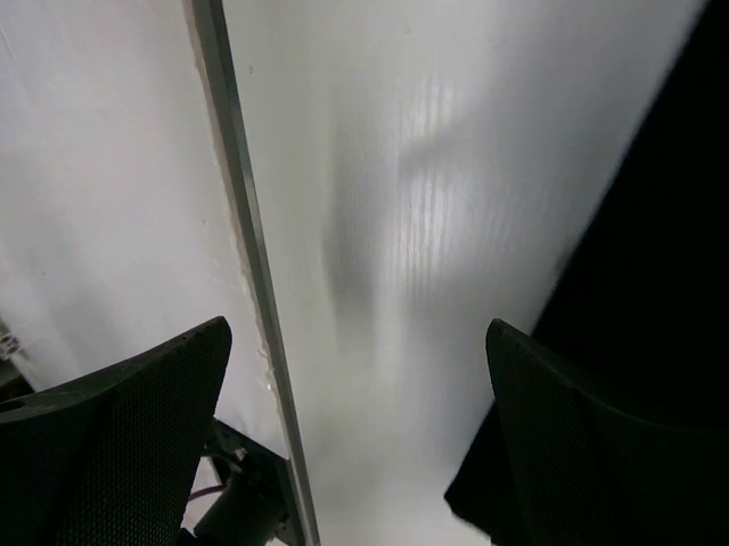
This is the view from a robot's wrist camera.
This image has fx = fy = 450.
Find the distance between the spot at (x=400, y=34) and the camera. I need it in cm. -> 13.9
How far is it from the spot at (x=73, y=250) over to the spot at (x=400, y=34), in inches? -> 12.9
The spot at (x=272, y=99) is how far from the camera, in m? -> 0.178
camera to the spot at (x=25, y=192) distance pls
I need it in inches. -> 13.1
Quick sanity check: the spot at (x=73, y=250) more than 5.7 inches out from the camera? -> Yes
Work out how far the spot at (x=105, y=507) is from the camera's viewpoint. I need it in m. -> 0.080
